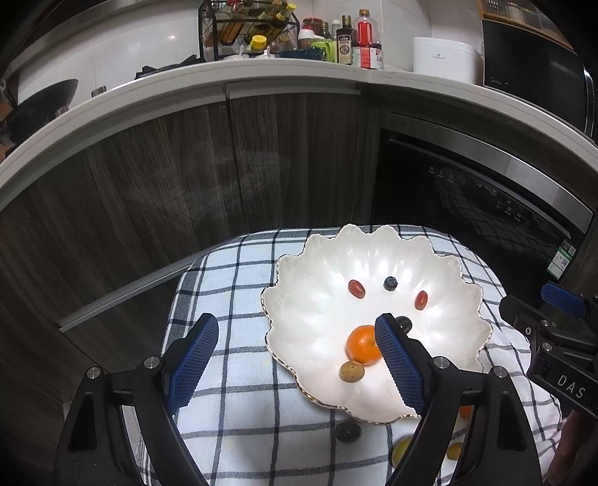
20 inches: is the surface at (394, 286) farther than that from the camera?
Options: Yes | No
No

Determine the distance from the speckled tan oval fruit at (351, 372) to the surface at (211, 245).
Options: 7 inches | 16 inches
16 inches

Which has the larger depth value, the speckled tan oval fruit at (351, 372) or the surface at (379, 243)?
Options: the speckled tan oval fruit at (351, 372) | the surface at (379, 243)
the surface at (379, 243)

What distance separates the surface at (211, 245) from the camera?
Options: 20 inches | 10 inches
20 inches

